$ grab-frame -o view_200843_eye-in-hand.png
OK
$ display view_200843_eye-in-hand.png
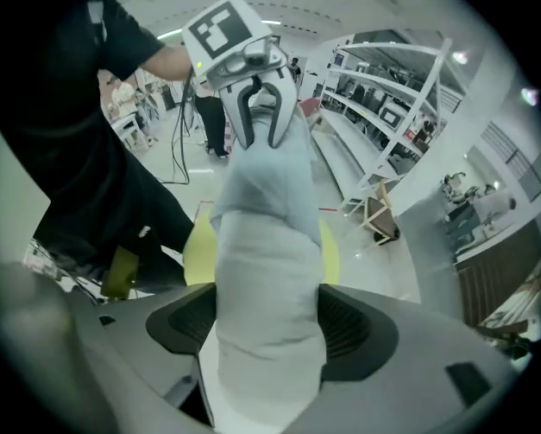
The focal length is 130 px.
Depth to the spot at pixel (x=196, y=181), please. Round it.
Roughly 1.6m from the viewpoint.
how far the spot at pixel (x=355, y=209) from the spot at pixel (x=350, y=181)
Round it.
Roughly 0.5m.
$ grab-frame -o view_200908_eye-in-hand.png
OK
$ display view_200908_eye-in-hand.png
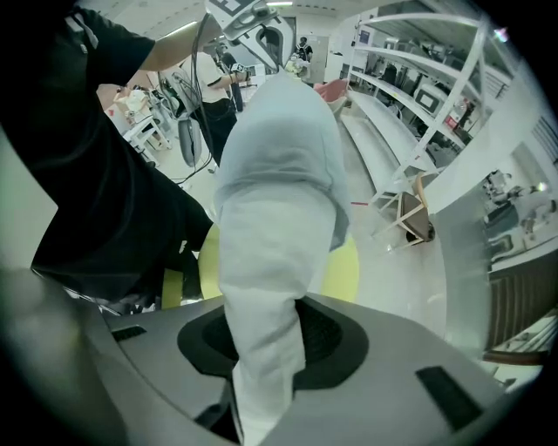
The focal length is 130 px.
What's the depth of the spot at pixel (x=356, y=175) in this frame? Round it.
It's 1.5m away.
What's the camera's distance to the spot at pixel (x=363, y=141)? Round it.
It's roughly 1.6m from the lens.
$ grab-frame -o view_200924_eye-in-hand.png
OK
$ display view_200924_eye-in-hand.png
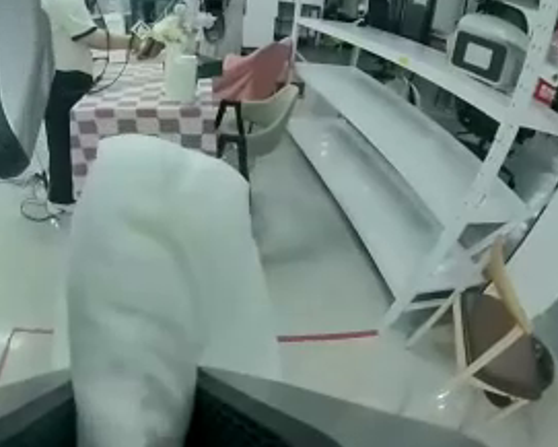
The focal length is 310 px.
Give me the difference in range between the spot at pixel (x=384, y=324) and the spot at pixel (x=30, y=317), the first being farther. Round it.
Estimated 0.5m.
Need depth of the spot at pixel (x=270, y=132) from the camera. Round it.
About 1.4m.
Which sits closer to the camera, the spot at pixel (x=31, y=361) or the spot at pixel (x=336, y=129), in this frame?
Closer: the spot at pixel (x=31, y=361)
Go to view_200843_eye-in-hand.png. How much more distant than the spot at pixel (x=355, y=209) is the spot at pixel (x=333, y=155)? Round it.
I'd say 0.6m.
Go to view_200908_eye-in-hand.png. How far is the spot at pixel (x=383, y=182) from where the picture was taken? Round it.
Approximately 1.3m.
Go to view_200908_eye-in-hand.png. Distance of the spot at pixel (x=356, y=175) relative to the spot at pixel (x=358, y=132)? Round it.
Estimated: 0.9m.
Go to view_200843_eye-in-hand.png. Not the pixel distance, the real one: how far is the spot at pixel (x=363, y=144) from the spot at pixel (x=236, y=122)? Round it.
approx 2.1m
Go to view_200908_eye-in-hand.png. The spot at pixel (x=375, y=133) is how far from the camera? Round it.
It's roughly 1.7m from the lens.
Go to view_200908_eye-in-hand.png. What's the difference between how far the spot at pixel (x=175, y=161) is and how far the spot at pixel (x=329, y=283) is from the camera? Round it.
The gap is 1.5m.
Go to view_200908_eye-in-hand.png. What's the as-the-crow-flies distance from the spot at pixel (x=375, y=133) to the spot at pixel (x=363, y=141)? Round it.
That's roughly 0.5m.
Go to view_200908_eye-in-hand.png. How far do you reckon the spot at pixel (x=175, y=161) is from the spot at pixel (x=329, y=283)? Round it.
Roughly 2.8m.
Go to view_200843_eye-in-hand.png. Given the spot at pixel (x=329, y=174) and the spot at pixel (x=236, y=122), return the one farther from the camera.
The spot at pixel (x=329, y=174) lies farther out.
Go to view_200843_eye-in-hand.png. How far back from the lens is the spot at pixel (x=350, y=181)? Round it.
About 1.7m.
